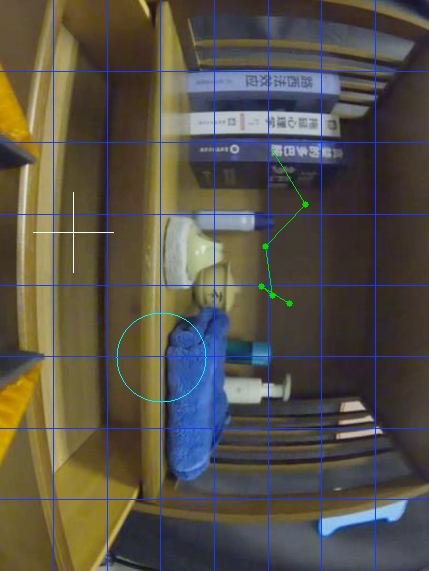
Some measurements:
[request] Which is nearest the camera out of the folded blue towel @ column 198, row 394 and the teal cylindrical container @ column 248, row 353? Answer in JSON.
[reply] {"answer": "folded blue towel"}
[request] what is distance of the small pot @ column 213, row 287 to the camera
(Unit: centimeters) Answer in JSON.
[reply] {"answer_cm": 55.1}
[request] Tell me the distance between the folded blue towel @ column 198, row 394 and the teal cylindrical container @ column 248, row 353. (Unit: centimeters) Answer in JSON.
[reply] {"answer_cm": 23.1}
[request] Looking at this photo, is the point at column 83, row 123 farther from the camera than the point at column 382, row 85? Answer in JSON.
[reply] {"answer": false}
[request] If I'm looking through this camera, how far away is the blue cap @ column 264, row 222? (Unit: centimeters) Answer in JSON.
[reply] {"answer_cm": 56.5}
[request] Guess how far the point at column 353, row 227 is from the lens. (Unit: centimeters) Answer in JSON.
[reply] {"answer_cm": 64.6}
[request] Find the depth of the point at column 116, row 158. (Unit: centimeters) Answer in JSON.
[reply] {"answer_cm": 43.6}
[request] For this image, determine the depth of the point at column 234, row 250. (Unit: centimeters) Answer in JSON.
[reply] {"answer_cm": 66.3}
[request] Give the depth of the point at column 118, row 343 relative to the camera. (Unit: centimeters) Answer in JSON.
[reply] {"answer_cm": 44.9}
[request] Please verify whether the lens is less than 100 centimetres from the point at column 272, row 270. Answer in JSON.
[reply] {"answer": true}
